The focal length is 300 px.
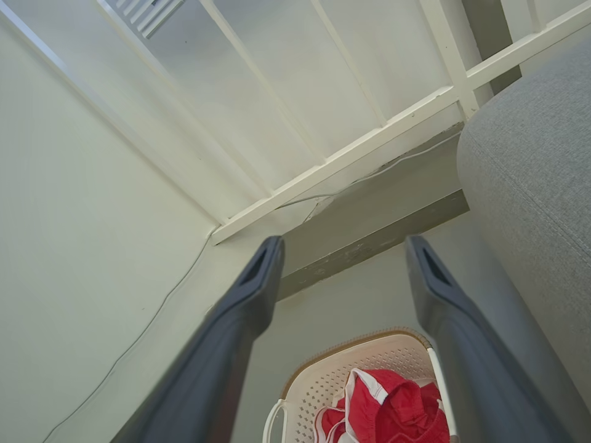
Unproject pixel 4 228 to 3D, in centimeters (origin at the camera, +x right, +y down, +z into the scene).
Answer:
(-71.2, 1.7, 79.9)

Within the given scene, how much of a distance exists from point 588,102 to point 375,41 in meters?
0.592

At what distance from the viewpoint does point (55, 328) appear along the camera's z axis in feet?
2.860

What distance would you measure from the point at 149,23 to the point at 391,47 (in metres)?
0.617

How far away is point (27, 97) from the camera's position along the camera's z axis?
0.790 m

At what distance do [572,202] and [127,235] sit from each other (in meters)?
1.003

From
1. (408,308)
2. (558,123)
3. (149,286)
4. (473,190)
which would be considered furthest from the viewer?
(149,286)

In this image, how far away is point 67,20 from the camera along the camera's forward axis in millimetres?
800

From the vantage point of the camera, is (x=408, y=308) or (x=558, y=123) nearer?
(x=558, y=123)

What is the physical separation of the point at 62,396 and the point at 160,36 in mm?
1022

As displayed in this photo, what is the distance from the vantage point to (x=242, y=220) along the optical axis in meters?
0.984

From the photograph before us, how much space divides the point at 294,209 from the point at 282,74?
0.500 meters

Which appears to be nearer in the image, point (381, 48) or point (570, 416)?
point (570, 416)

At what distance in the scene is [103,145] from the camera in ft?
2.878

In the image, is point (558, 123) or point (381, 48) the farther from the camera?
point (381, 48)

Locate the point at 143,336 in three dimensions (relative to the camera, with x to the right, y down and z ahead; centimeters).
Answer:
(-46.3, 35.2, 97.8)

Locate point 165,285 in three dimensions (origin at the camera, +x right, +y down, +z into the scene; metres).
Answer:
(-0.402, 0.201, 0.993)

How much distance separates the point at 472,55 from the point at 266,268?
98.8cm

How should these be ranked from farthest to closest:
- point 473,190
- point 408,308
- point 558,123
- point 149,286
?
point 149,286 → point 408,308 → point 473,190 → point 558,123

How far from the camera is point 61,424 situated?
90.1 cm

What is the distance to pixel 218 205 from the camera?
1.027m

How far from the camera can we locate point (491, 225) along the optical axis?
1.206 feet

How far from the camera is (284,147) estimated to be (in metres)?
0.939
